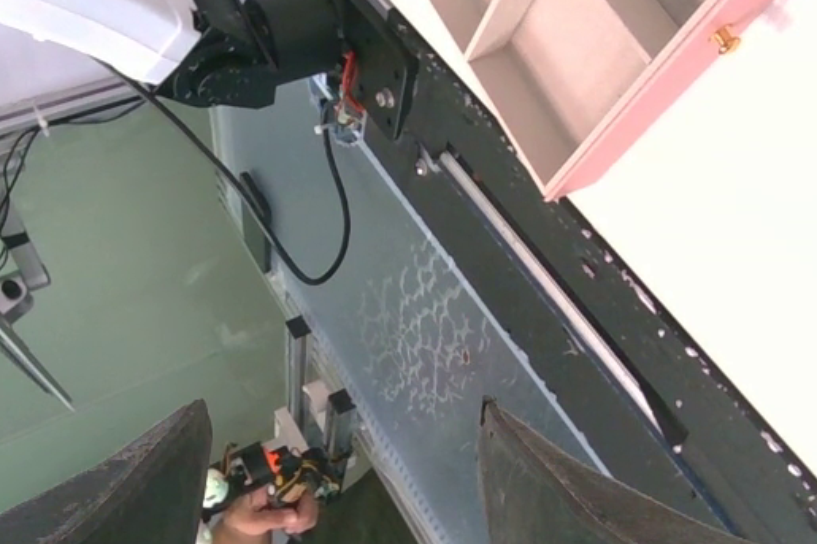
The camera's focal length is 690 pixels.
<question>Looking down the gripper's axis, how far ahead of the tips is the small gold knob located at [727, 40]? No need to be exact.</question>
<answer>15 cm</answer>
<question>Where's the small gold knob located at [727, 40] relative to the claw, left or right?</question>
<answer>right</answer>
